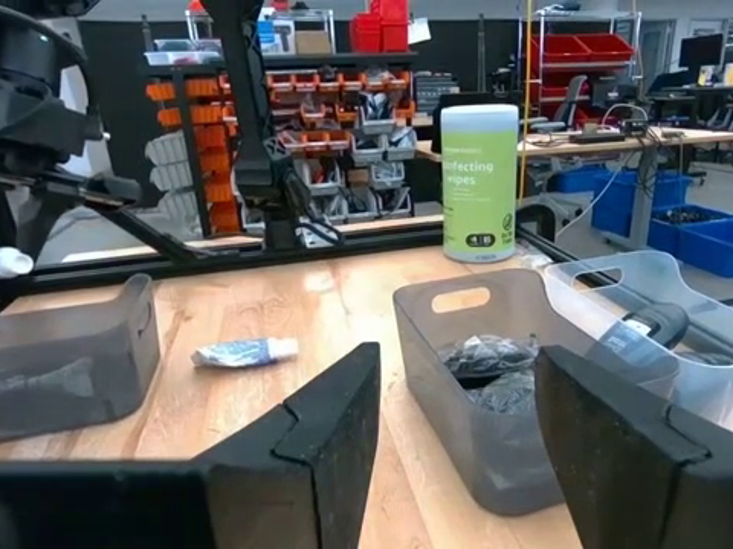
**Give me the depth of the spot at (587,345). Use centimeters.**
38.4 cm

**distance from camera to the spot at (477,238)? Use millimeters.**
682 mm

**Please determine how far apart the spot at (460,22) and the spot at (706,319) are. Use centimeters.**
491.3 cm

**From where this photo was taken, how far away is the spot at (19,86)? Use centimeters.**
37.9 cm

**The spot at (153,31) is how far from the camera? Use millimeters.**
3683 mm

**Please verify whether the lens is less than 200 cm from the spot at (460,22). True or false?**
false

